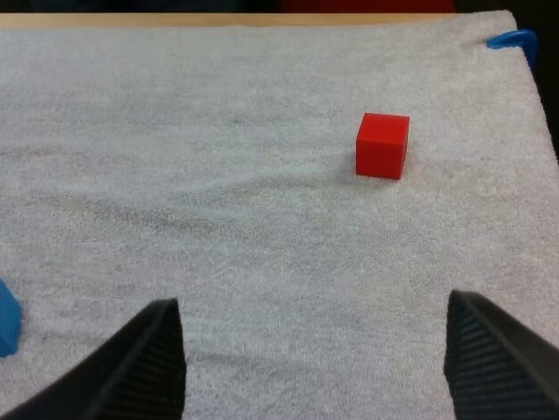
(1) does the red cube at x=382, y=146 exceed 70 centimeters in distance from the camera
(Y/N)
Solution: N
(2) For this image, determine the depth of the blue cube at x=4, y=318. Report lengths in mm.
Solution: 385 millimeters
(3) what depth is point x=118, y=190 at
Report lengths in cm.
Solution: 49.7 centimeters
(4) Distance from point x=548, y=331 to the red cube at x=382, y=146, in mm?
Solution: 190 millimeters
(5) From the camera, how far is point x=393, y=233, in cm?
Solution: 43.8 centimeters
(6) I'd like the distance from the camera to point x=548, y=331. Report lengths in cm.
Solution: 36.7 centimeters
